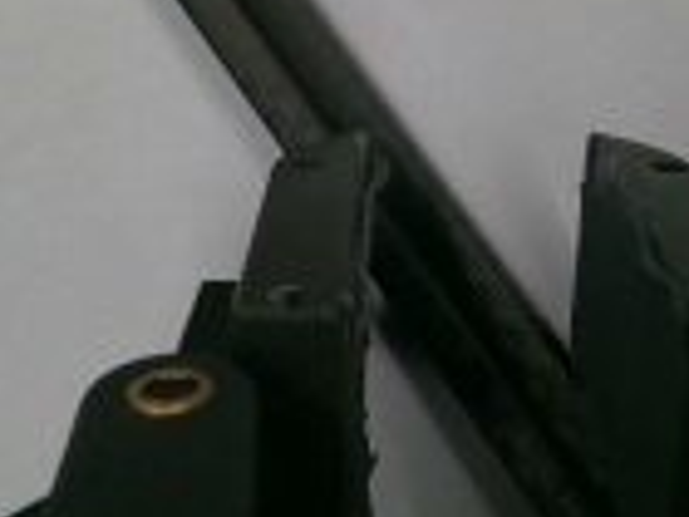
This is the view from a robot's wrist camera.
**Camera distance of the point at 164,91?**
About 12.1 centimetres from the camera.

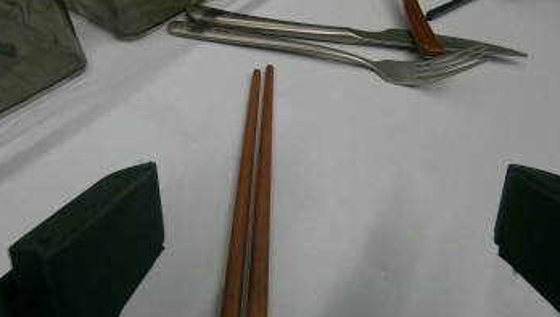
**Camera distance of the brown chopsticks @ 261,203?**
About 14.5 centimetres from the camera.

